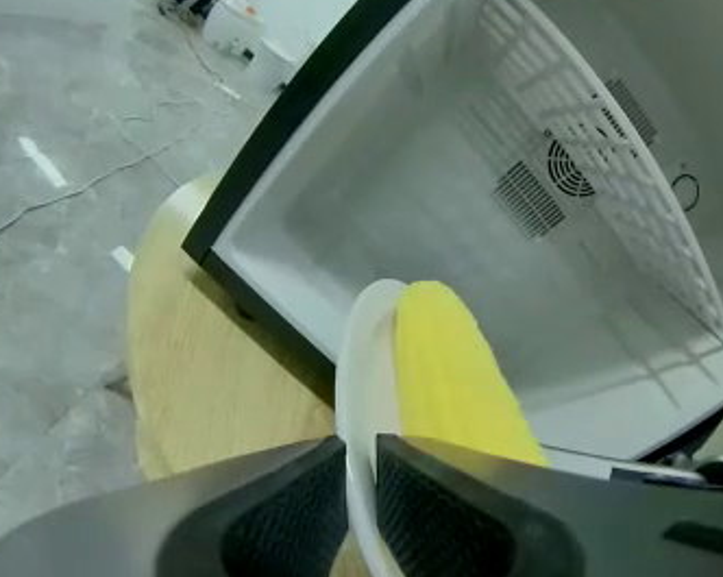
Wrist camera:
1. Which one is deeper in the image, the surface at column 151, row 66 or the surface at column 107, row 279?
The surface at column 151, row 66
2. Let me know the depth of the surface at column 279, row 25. A rough figure will do.
2.75 metres
3. How far apart, point to point, are the surface at column 314, row 338 and the surface at column 347, row 205? A rough figure will do.
0.21 metres
4. What's the camera depth reading for the surface at column 536, row 68? A rough figure will do.
0.21 metres
5. Which one is more distant from the lens: the surface at column 103, row 425 or the surface at column 347, row 205?
The surface at column 103, row 425
6. Please tell me the depth of the surface at column 314, row 338 as seen from the camera. A rough figure will do.
0.24 metres
